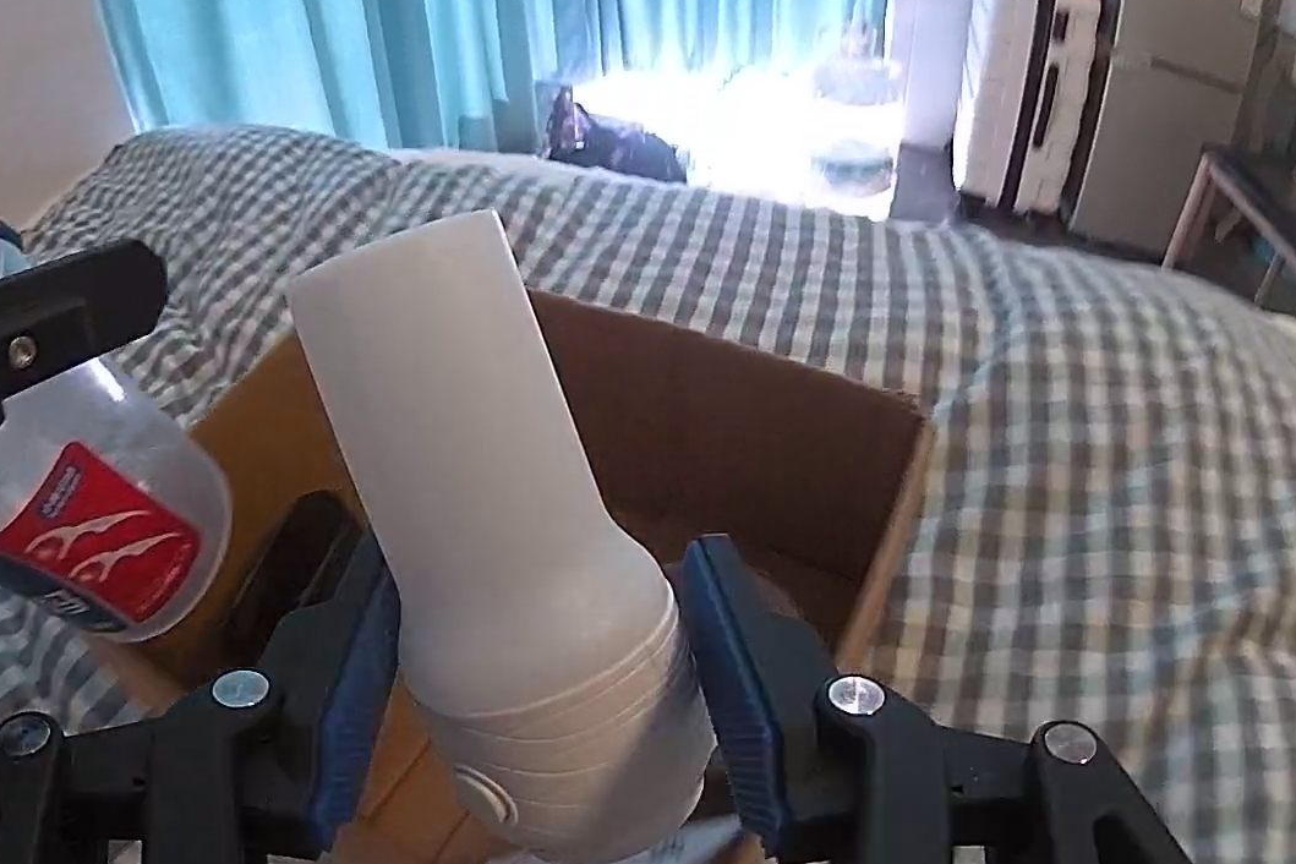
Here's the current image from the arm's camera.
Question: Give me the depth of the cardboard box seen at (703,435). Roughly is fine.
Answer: 26 centimeters

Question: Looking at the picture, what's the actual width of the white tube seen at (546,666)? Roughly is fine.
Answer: 3 centimeters

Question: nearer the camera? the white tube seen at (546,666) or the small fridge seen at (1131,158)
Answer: the white tube

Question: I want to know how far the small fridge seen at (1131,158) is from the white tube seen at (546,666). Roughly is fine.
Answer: 194 centimeters

